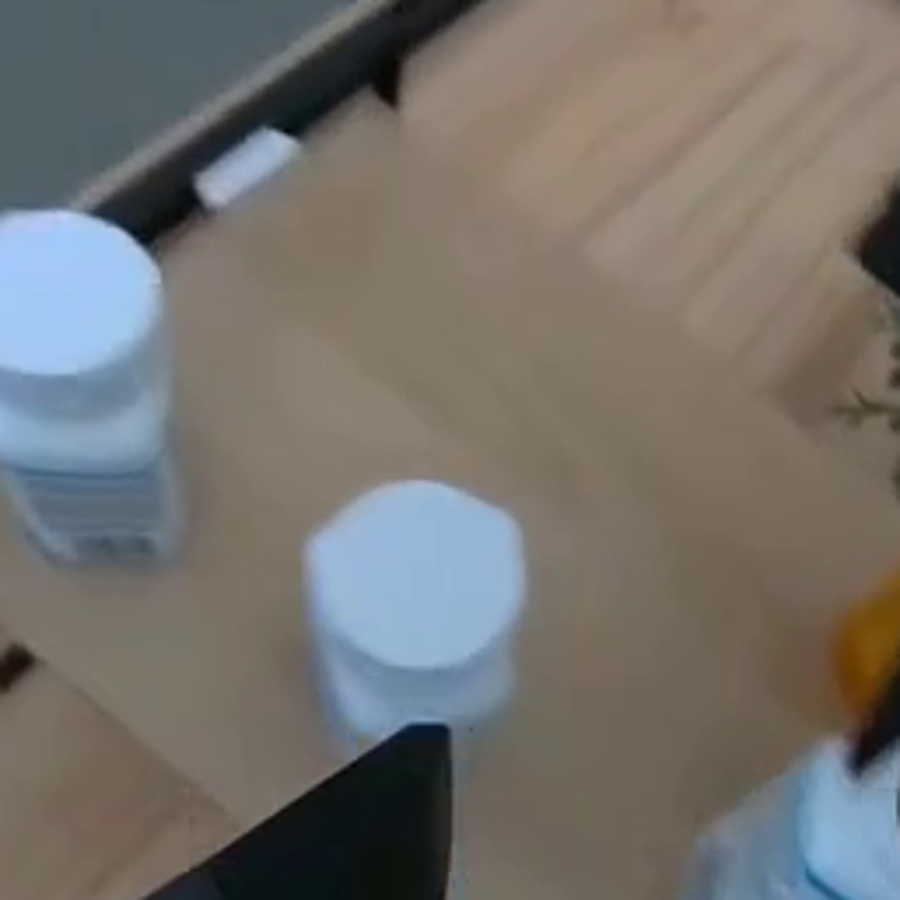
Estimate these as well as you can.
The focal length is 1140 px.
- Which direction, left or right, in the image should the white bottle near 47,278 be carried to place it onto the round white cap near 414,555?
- Right
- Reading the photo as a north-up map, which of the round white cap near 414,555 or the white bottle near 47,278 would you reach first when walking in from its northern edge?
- The white bottle
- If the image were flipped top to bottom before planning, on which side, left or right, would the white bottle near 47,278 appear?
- Left
